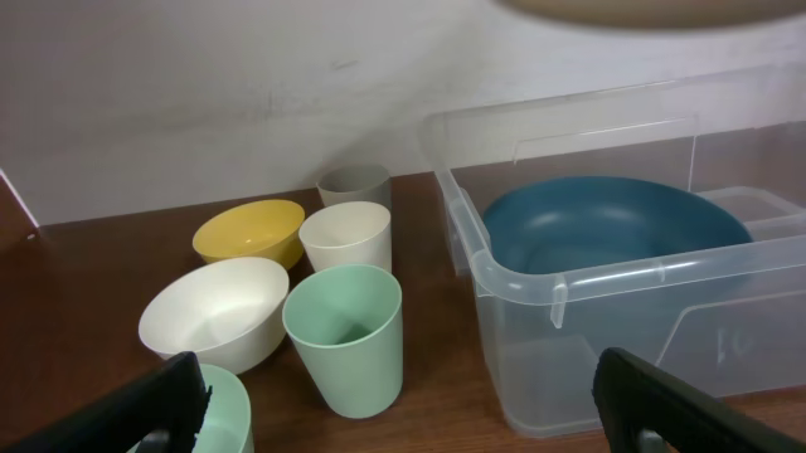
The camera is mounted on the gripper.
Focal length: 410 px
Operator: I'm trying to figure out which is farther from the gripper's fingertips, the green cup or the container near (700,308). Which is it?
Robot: green cup
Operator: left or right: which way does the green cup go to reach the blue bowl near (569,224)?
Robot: right
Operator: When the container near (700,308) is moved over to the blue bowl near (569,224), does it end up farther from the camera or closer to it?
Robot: farther
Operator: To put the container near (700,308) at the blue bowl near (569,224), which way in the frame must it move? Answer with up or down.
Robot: up
